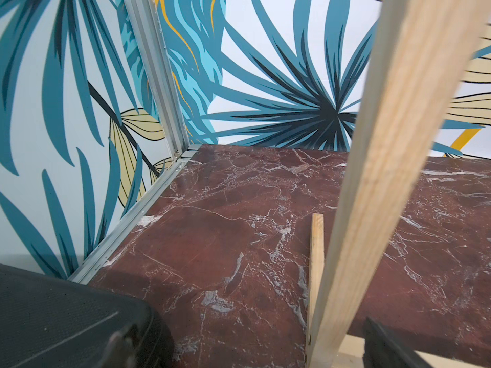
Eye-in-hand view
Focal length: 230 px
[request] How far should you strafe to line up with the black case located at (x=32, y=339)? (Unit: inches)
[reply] Left 5.2 inches
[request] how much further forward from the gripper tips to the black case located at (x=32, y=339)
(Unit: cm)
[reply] Roughly 2.5 centimeters
